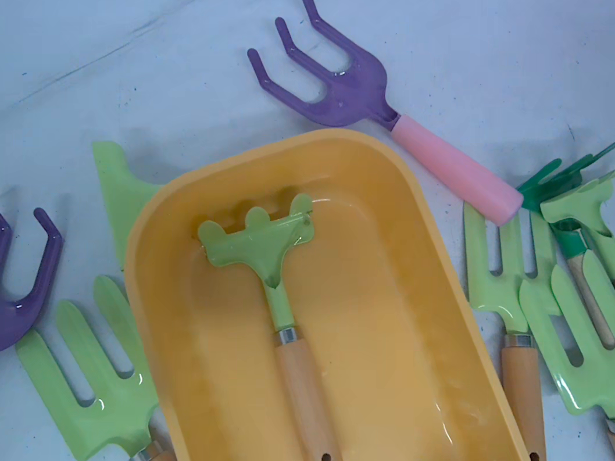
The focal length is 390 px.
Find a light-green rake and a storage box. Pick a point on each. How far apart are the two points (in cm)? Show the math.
Light-green rake: at (282, 311), depth ≈ 24.8 cm
Storage box: at (407, 347), depth ≈ 26.2 cm
Gap across the image ≈ 8.6 cm
Depth gap = 26.2 - 24.8 = 1.4 cm
Total distance = √(gap across the image² + depth gap²) = √(8.6² + 1.4²) = 8.7 cm
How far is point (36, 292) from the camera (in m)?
0.24
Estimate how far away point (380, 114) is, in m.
0.28
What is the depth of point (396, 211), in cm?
23.7
